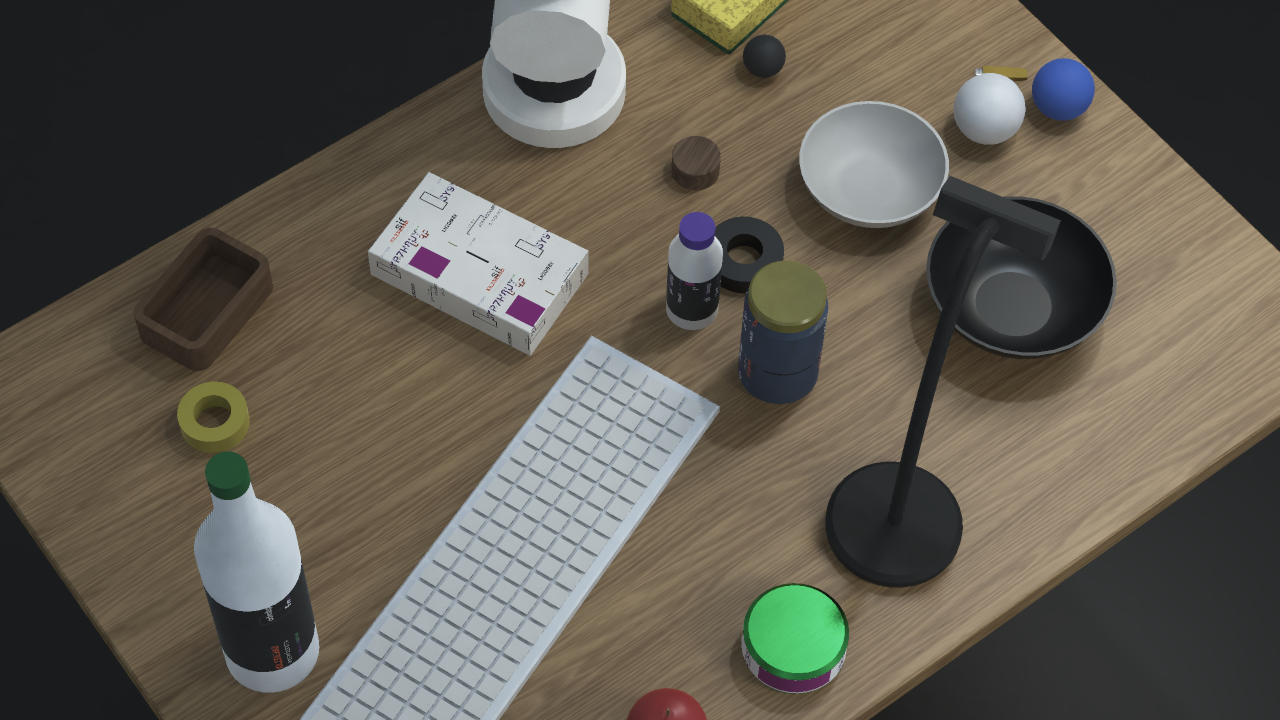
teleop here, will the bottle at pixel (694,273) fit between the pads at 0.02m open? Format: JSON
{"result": false}
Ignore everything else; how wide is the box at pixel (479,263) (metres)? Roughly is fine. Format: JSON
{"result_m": 0.1}
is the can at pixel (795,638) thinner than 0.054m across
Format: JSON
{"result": false}
